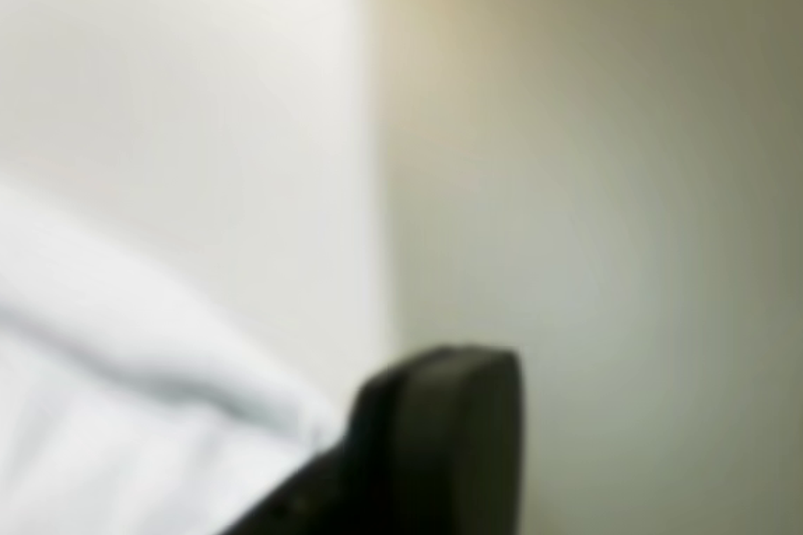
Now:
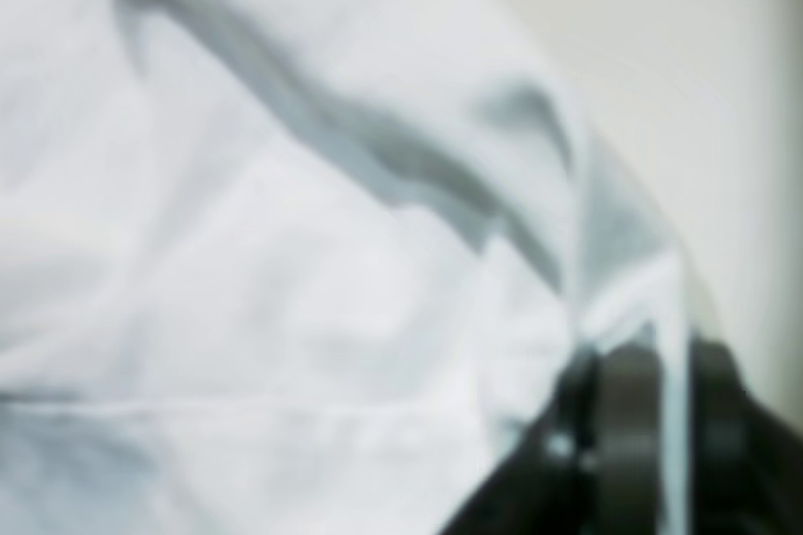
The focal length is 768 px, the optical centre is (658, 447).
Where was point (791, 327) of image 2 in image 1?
hidden
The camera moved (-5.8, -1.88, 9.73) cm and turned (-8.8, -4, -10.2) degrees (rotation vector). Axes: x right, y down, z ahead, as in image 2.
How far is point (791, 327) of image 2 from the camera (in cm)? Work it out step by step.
In image 1: hidden, so can't triangulate
Depth ≈ 10.9 cm
